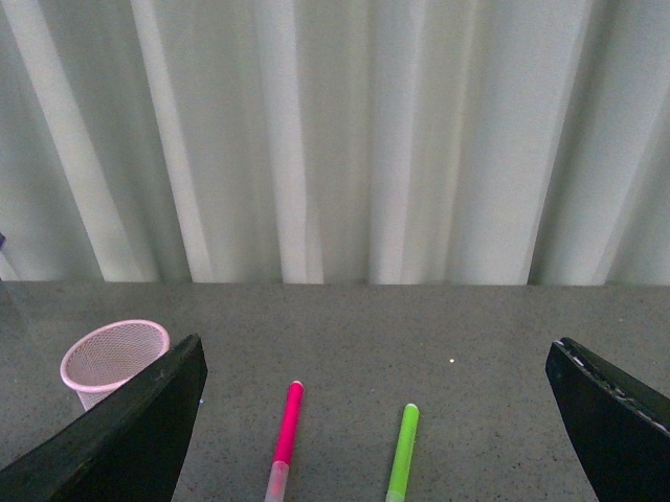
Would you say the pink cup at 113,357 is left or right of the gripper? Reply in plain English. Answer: For alignment with the pink cup at 113,357, the direction of travel is left.
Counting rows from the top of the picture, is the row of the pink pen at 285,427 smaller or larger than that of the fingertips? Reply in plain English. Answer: The row number is larger for the pink pen at 285,427.
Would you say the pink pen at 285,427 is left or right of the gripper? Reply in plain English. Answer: For alignment with the pink pen at 285,427, the direction of travel is left.
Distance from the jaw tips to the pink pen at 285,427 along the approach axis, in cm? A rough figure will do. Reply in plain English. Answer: Along the tool axis, the pink pen at 285,427 sits beyond the tool tip by 19 cm.
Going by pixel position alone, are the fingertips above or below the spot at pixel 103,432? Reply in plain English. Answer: In the image, the fingertips are above the spot at pixel 103,432.
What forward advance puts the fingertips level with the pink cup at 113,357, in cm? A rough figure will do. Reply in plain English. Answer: To be level with the pink cup at 113,357, the gripper must still advance 23 cm.
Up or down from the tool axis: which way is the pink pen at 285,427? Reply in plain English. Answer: To aim directly at the pink pen at 285,427, the end effector must shift, in its own frame, down.
